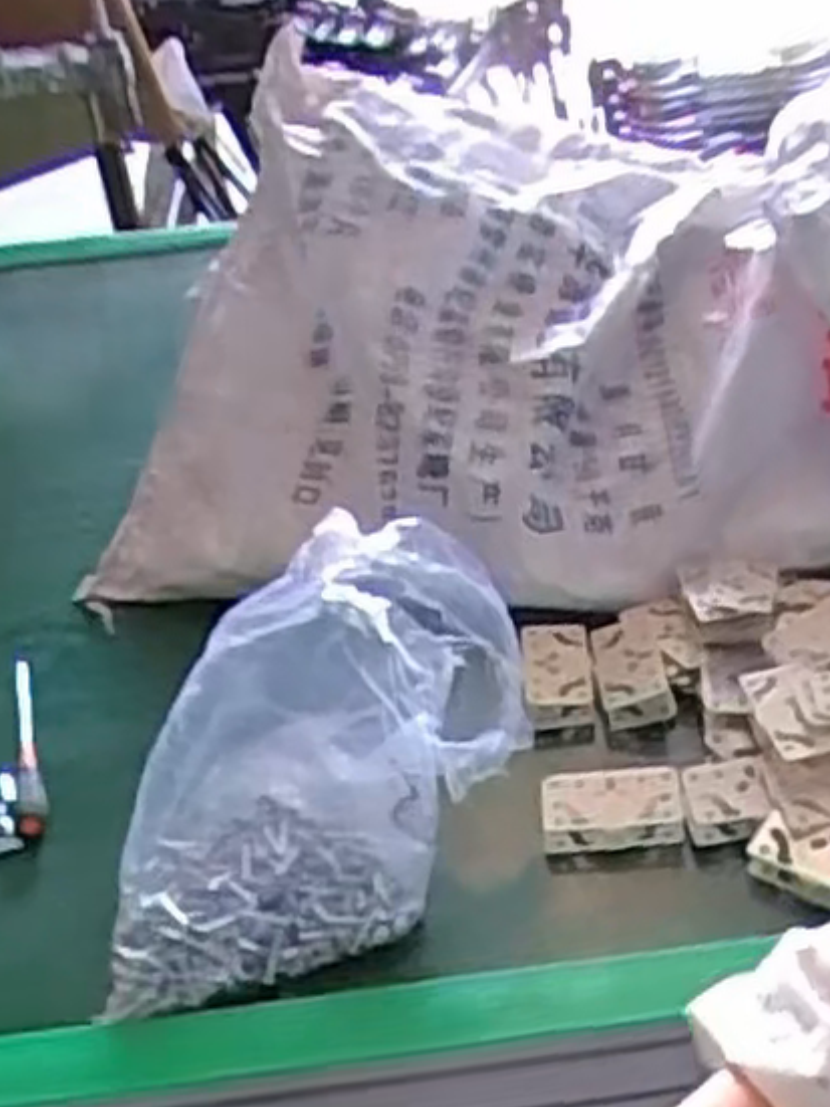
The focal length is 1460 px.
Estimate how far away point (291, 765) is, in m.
0.689
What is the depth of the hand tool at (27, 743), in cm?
91.4
